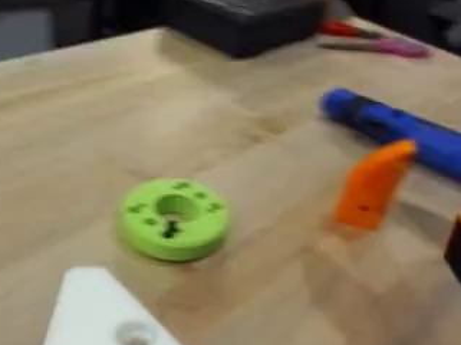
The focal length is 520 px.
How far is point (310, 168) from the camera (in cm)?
54.3
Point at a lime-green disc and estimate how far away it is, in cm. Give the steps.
Location: (174, 217)
Edge pixels: (119, 219), (229, 219)
Apparent size = 229 - 119 = 110 px
Actual size ~ 8.7 cm
Depth = focal length * actual size / apparent size = 520 * 8.7 / 110 = 41.1 cm
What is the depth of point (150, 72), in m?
0.671
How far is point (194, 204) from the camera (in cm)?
43.6
